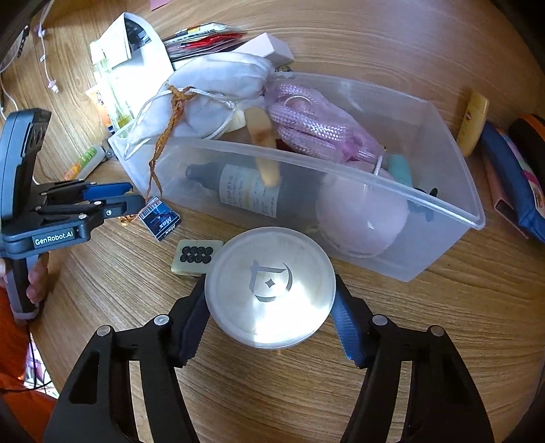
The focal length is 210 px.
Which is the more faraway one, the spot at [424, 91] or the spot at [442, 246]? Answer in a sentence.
Of the spot at [424, 91] and the spot at [442, 246], the more remote from the camera is the spot at [424, 91].
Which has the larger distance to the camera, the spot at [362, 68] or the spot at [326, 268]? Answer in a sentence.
In this photo, of the spot at [362, 68] and the spot at [326, 268], the more distant one is the spot at [362, 68].
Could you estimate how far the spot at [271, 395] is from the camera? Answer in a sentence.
The depth of the spot at [271, 395] is 8.7 cm.
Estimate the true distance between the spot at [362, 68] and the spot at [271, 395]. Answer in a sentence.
The spot at [362, 68] and the spot at [271, 395] are 37.1 cm apart.
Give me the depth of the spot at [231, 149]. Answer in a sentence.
The distance from the camera to the spot at [231, 149] is 9.3 cm.
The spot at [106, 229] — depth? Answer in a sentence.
In camera coordinates, the spot at [106, 229] has a depth of 17.4 cm.
